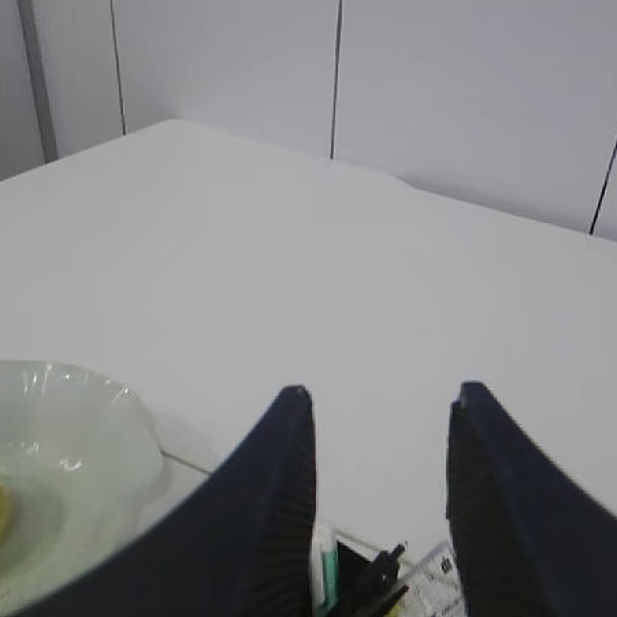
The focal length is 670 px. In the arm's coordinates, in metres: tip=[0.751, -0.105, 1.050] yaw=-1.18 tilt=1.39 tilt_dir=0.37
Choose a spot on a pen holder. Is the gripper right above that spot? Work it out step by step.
Pen holder: at (386, 583)
Spot straight below the gripper: below the picture
Offset right in the picture: about 0.026 m
Offset up in the picture: about 0.088 m
Picture right, in the arm's axes = (cos(yaw), sin(yaw)) = (cos(-1.18), sin(-1.18)) = (0.381, -0.925)
Picture up, in the arm's axes = (-sin(yaw), cos(yaw)) = (0.925, 0.381)
Move = offset right * picture right + offset up * picture up = 0.026 * (0.381, -0.925) + 0.088 * (0.925, 0.381) = (0.091, 0.009) m
Goal = tip + move = (0.751, -0.105) + (0.091, 0.009) = (0.842, -0.096) m
Length of the move = sqrt(0.091^2 + 0.009^2) = 0.091 m
Lined up (within 0.02 m)? 0.091 >= 0.02, so no
